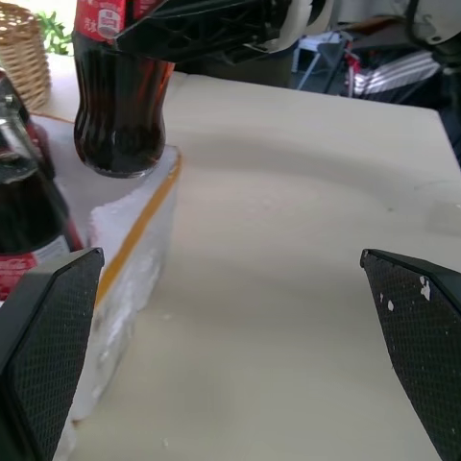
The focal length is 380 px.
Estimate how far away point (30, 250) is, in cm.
17.6
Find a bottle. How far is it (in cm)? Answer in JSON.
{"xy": [123, 86], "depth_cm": 20.2}
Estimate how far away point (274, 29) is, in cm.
17.2
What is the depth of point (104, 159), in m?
0.231
